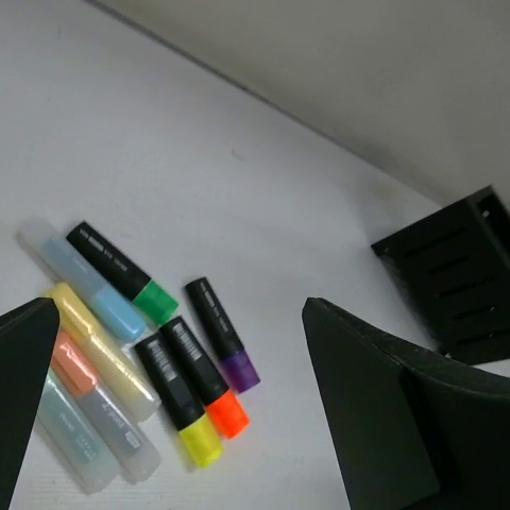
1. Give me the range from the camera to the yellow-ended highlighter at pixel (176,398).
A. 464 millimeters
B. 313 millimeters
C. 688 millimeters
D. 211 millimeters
B. 313 millimeters
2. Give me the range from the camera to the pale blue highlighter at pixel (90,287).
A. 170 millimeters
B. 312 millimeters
B. 312 millimeters
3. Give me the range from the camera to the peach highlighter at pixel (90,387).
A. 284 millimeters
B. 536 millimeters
A. 284 millimeters
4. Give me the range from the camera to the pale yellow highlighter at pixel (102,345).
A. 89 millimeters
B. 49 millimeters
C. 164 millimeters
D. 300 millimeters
D. 300 millimeters
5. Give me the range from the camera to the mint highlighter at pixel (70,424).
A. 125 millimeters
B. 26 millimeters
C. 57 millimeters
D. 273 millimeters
D. 273 millimeters
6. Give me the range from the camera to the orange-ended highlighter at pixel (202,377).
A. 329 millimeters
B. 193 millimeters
A. 329 millimeters
